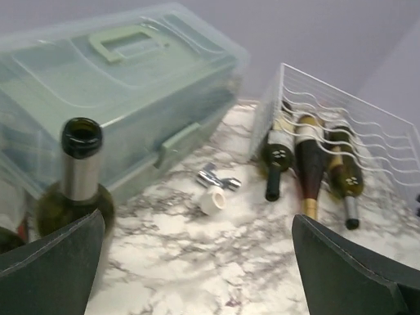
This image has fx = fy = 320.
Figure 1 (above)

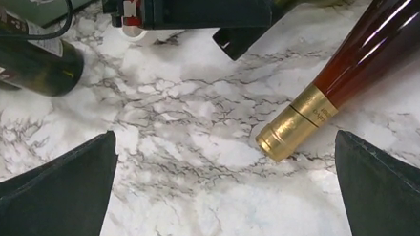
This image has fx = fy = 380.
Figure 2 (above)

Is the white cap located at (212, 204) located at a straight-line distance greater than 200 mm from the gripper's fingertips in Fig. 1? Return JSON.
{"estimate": true}
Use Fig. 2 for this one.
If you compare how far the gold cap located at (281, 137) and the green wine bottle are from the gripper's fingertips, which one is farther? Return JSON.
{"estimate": "green wine bottle"}
